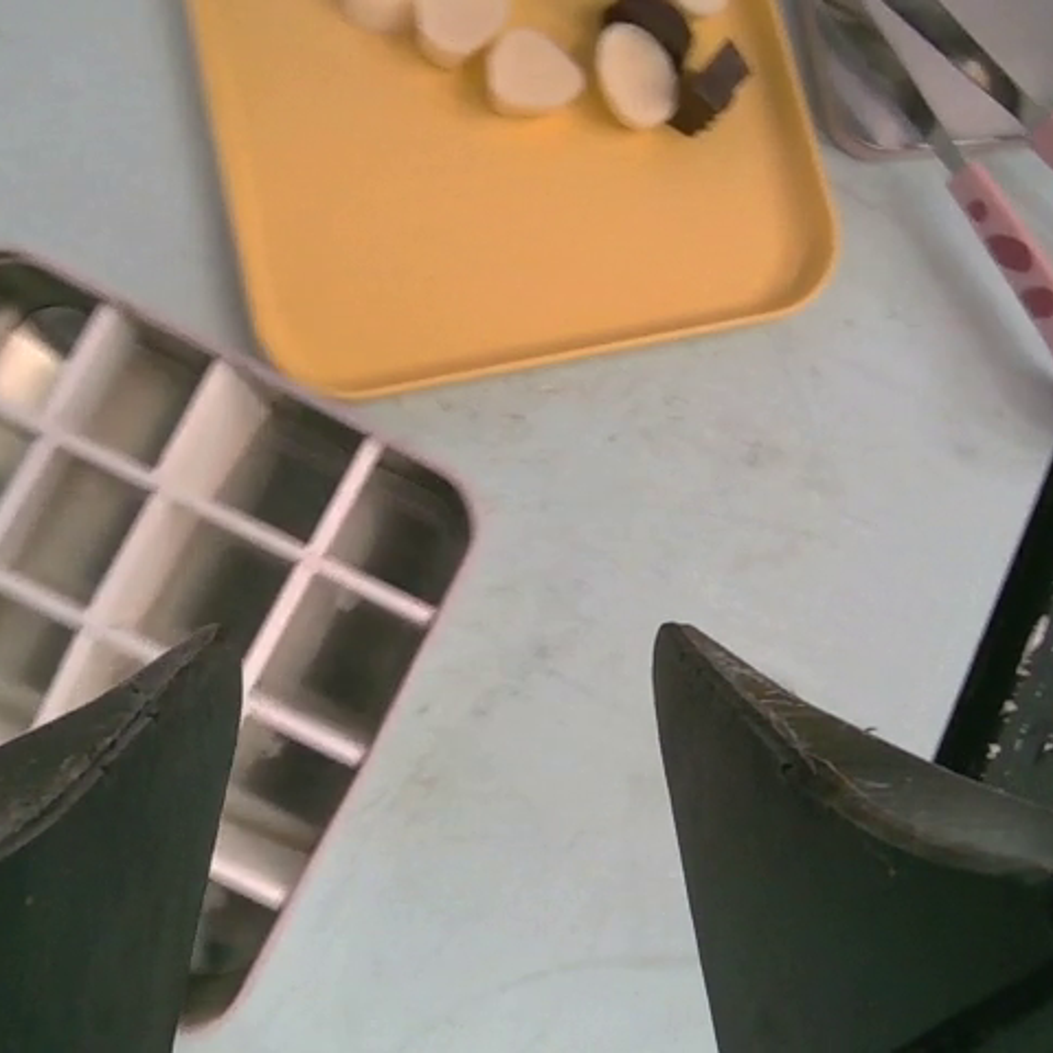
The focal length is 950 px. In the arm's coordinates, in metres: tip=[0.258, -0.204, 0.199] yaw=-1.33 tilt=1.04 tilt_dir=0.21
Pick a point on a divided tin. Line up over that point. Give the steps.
Divided tin: at (159, 538)
Spot straight below the gripper: (425, 656)
Offset right in the image: about -0.084 m
Offset up in the image: about 0.036 m
Image right, in the arm's axes = (cos(yaw), sin(yaw)) = (cos(-1.33), sin(-1.33)) = (0.238, -0.971)
Image up, in the arm's axes = (-sin(yaw), cos(yaw)) = (0.971, 0.238)
Move = offset right * image right + offset up * image up = -0.084 * (0.238, -0.971) + 0.036 * (0.971, 0.238) = (0.015, 0.090) m
Target = tip + move = (0.258, -0.204) + (0.015, 0.090) = (0.273, -0.114) m
Distance to move = sqrt(0.015^2 + 0.090^2) = 0.091 m
Already lined up (within 0.02 m)? 0.091 >= 0.02, so no
